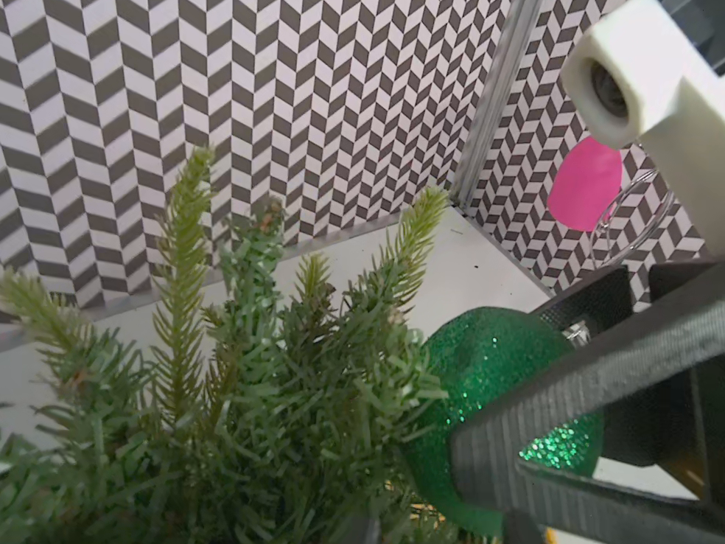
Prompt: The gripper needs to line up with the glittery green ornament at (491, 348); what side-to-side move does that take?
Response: Right 0.8 inches.

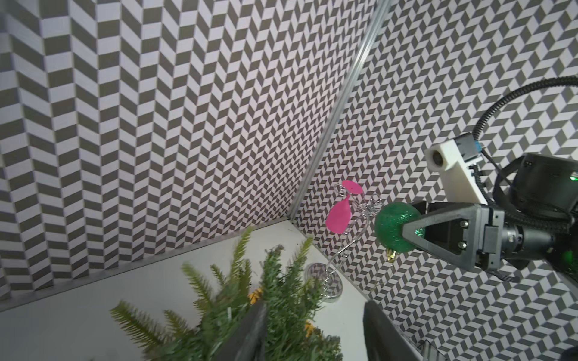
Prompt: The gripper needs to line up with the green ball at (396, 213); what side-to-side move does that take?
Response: Right 4.1 inches.

